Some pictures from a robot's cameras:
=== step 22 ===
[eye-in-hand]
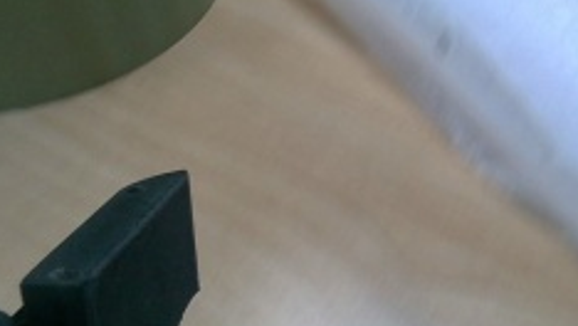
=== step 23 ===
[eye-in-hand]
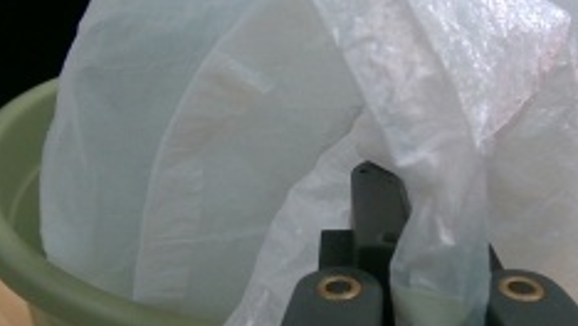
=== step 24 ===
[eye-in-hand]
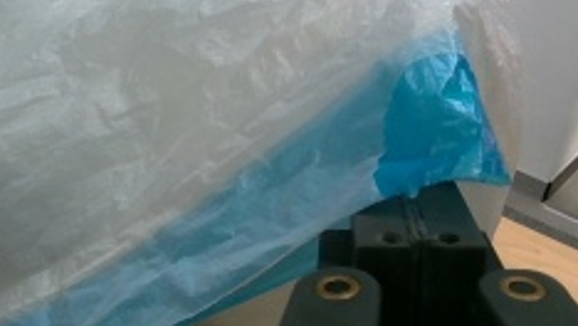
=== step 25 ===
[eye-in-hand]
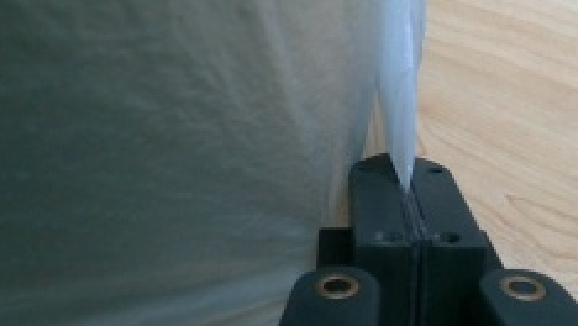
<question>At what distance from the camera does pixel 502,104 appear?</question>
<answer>Roughly 22.2 cm</answer>
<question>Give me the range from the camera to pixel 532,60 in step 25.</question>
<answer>Roughly 23.2 cm</answer>
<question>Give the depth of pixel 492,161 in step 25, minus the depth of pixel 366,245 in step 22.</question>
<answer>5.5 cm</answer>
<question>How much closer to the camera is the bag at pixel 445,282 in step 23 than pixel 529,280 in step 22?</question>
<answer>6.9 cm</answer>
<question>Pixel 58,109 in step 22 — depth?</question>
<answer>Roughly 19.4 cm</answer>
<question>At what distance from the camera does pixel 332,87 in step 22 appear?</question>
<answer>Roughly 19.3 cm</answer>
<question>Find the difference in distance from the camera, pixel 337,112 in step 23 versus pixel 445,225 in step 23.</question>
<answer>Roughly 4.8 cm</answer>
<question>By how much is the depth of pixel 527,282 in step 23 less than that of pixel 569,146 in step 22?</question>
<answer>9.5 cm</answer>
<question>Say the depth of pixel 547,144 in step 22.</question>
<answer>Roughly 16.7 cm</answer>
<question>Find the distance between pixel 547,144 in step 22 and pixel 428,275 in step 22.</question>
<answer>Roughly 6.3 cm</answer>
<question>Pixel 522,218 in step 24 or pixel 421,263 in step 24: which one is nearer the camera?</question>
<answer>Pixel 421,263 in step 24</answer>
